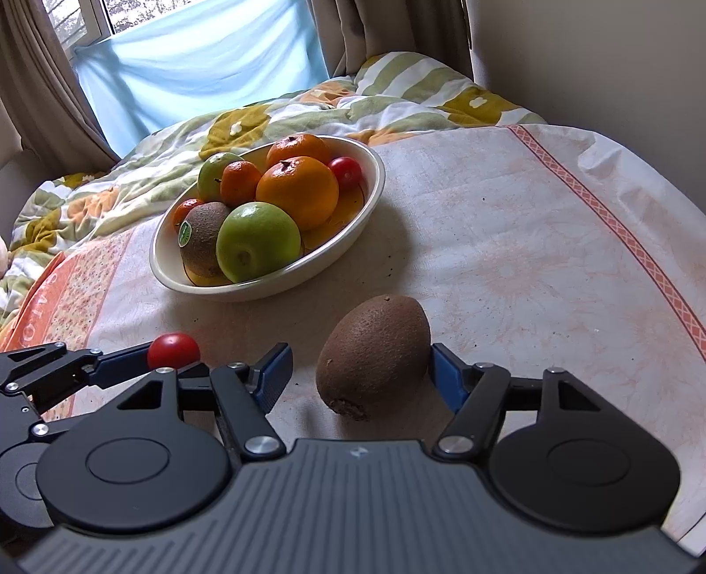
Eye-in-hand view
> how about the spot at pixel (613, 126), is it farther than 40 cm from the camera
yes
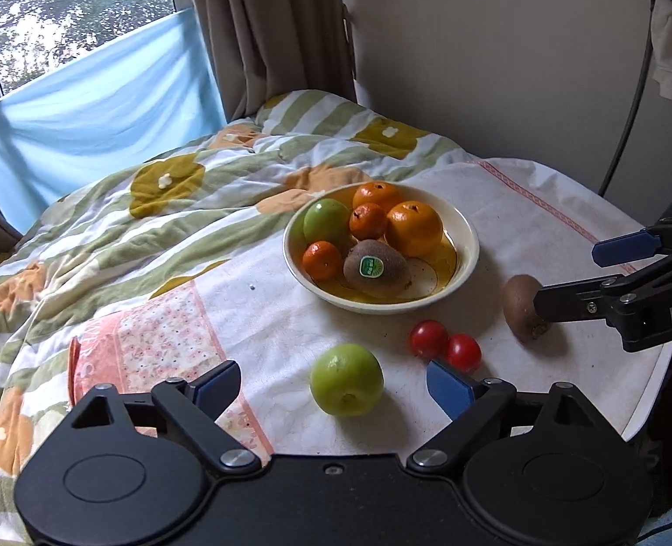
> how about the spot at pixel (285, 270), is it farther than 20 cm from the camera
yes
